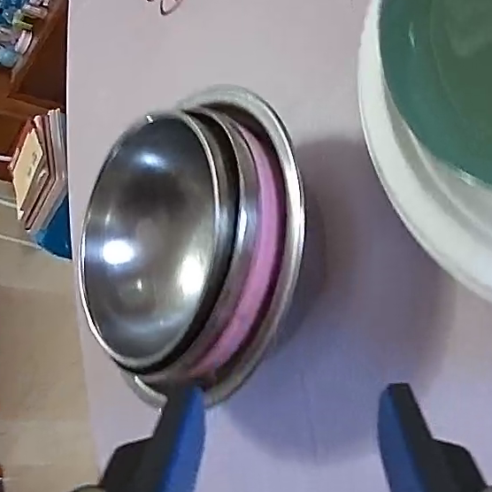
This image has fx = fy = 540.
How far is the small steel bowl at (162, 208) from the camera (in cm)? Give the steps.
Actual size ≈ 10.9 cm
Opposite edges: (124, 368), (187, 115)
Size in pixels = √((187 − 124)² + (368 − 115)²) = 261 px
Distance from the camera = focal length × actual size / size in pixels = 540 × 10.9 / 261 = 22.6 cm
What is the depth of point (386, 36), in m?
0.20
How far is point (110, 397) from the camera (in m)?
0.37
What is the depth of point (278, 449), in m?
0.25
